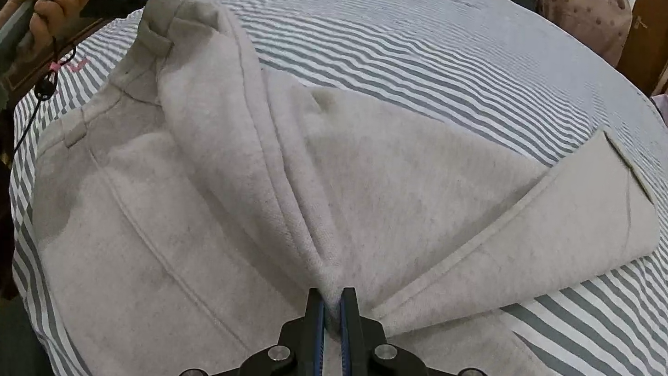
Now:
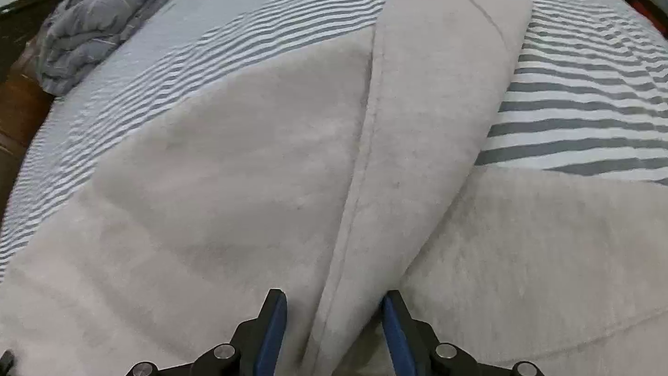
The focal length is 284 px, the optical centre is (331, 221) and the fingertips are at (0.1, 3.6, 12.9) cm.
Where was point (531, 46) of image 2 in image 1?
[630, 273]
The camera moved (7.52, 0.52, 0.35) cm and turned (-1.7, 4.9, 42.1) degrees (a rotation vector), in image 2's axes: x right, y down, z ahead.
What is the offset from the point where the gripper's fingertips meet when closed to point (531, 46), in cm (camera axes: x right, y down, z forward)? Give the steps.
Same point in image 1: (630, 273)
Lens distortion: too large to triangulate
Depth by eye ≈ 17.0 cm
Right of the camera ≈ 18.0 cm
Down from the camera ≈ -15.8 cm
Offset = (right, down, depth) - fingertips = (18.0, -15.8, 17.0) - (0.1, 3.6, 12.9) = (17.9, -19.4, 4.1) cm
Would the fingertips close on that exact spot? no
